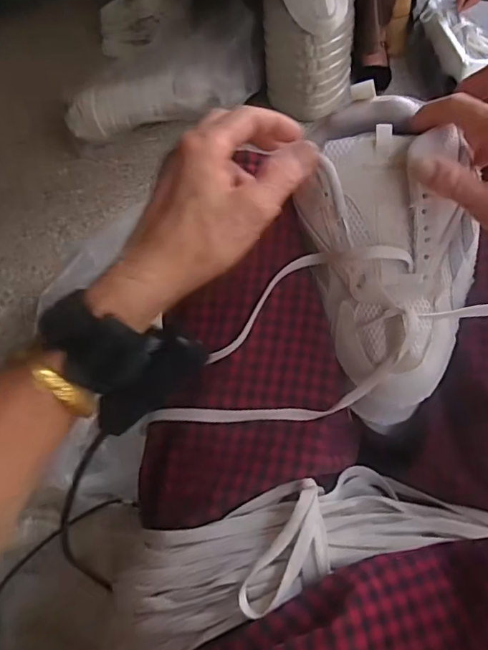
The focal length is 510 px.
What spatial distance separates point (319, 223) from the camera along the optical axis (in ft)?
1.15

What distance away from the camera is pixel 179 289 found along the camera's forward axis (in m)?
0.27

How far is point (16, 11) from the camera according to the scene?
5.046ft

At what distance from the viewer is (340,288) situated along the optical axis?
36.5 cm

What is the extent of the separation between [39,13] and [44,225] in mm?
902

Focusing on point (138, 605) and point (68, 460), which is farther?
point (68, 460)

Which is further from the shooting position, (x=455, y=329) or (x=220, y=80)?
(x=220, y=80)

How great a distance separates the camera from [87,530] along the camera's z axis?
623 mm

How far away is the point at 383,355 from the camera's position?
1.142 feet

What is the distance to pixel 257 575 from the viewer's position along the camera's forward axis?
12.67 inches

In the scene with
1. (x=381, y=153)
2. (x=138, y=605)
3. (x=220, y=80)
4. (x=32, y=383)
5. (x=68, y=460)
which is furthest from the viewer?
(x=220, y=80)

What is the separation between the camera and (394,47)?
1.24m

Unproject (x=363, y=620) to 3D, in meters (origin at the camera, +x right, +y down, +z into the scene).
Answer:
(0.061, 0.143, 0.272)

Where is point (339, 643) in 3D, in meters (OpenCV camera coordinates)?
(0.048, 0.150, 0.266)

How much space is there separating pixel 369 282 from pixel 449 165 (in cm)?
9.7

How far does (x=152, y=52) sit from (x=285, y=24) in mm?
394

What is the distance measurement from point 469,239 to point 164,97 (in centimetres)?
101.1

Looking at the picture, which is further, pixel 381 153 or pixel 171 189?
pixel 381 153

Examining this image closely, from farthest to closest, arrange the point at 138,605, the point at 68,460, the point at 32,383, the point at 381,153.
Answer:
1. the point at 68,460
2. the point at 138,605
3. the point at 381,153
4. the point at 32,383

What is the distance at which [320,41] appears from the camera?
100.9 cm

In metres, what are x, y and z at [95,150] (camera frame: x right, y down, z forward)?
(-0.349, -0.420, 1.201)

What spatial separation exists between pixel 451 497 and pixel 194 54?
117.8 cm

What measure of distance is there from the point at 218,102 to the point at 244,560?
1.11 metres
